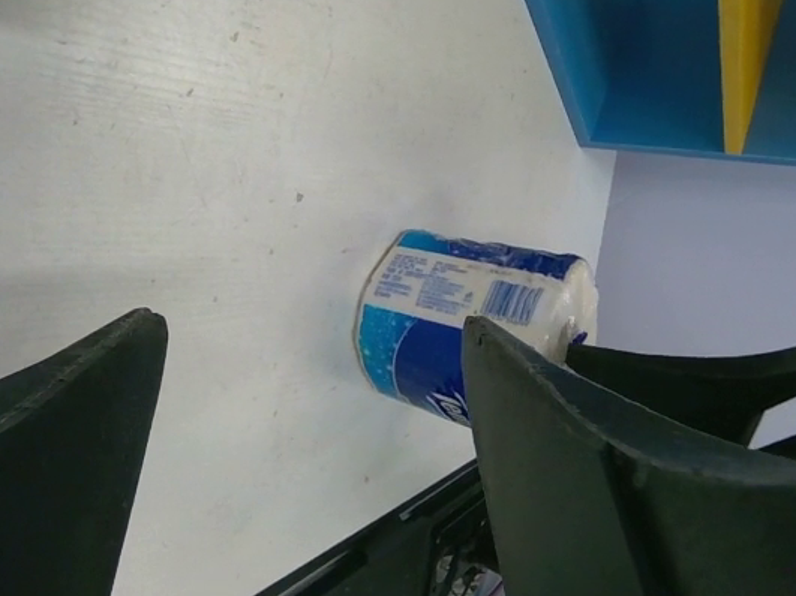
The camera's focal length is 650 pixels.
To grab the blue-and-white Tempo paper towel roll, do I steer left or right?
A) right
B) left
A)

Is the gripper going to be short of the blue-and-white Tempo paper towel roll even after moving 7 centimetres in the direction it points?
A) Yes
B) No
A)

